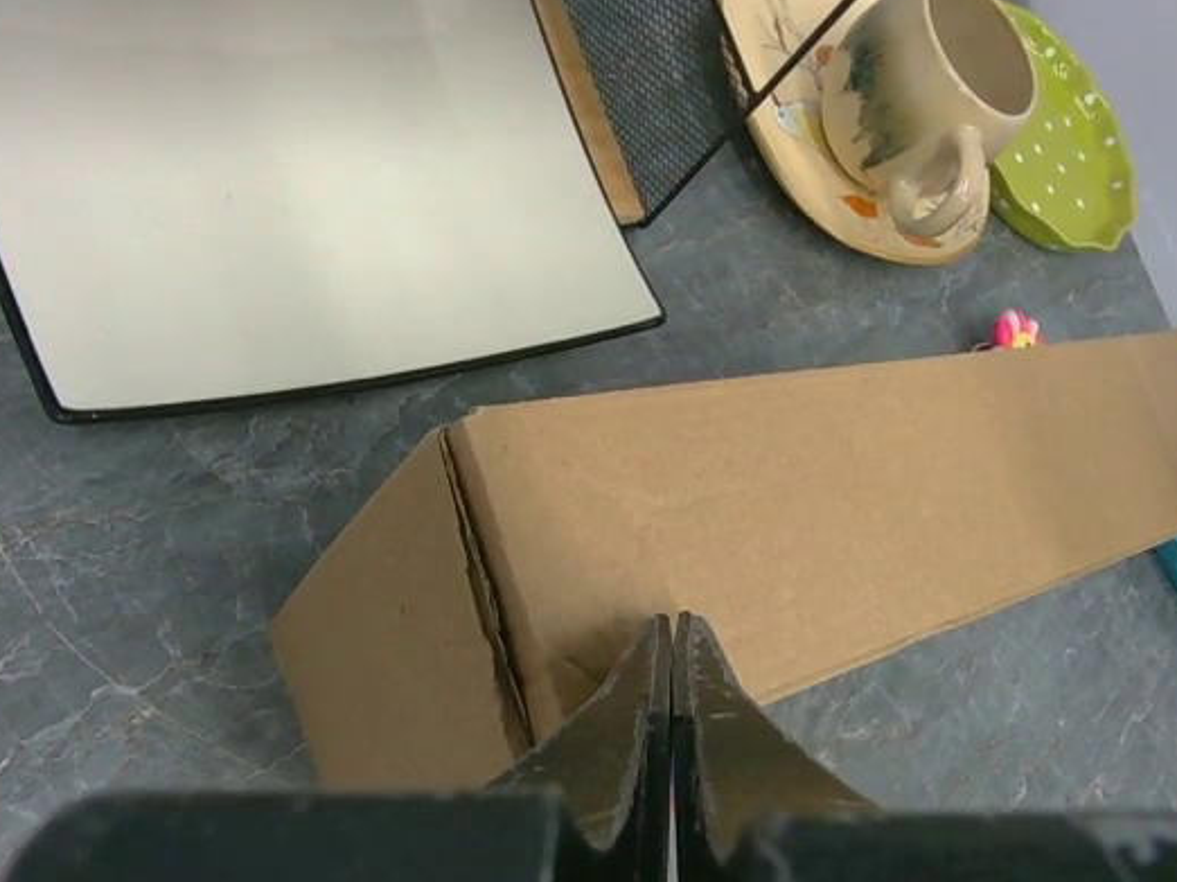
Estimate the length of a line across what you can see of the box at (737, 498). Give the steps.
Physical span: about 6.0 cm
Edges: (705, 384), (793, 692)
Span in the image = sqrt((793 - 705)^2 + (692 - 384)^2) = 320 px
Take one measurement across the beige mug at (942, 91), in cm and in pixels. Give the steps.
Physical span: about 11.3 cm
Edges: (853, 174), (1014, 26)
Span in the image = sqrt((1014 - 853)^2 + (174 - 26)^2) = 219 px
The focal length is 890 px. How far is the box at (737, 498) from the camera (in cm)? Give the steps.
Distance = focal length * physical span / span in the image = 890 * 6.0 / 320 = 16.7 cm
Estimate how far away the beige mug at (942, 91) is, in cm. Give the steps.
Distance = focal length * physical span / span in the image = 890 * 11.3 / 219 = 45.9 cm
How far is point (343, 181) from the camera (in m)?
0.313
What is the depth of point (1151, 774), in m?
0.520
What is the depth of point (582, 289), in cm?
34.8
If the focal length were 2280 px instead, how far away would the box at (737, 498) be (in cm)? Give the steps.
Distance = focal length * physical span / span in the image = 2280 * 6.0 / 320 = 42.8 cm
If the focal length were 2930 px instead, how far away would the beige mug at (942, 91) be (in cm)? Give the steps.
Distance = focal length * physical span / span in the image = 2930 * 11.3 / 219 = 151.2 cm
